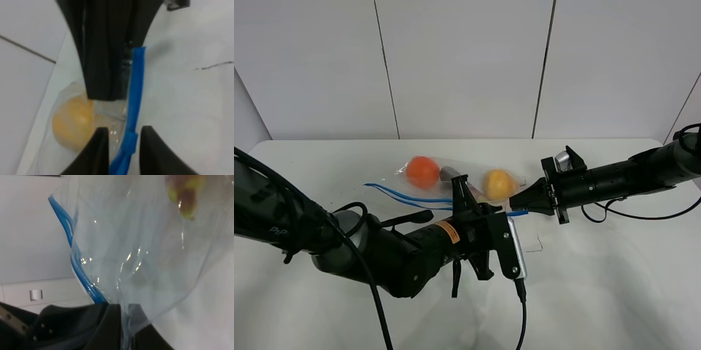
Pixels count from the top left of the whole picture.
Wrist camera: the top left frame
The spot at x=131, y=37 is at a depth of 12.6 cm.
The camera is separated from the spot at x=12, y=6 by 55.2 cm.
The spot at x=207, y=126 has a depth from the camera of 18.5 cm.
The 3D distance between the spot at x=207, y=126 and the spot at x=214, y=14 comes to 12.3 cm.
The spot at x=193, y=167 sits 8.1 cm from the camera.
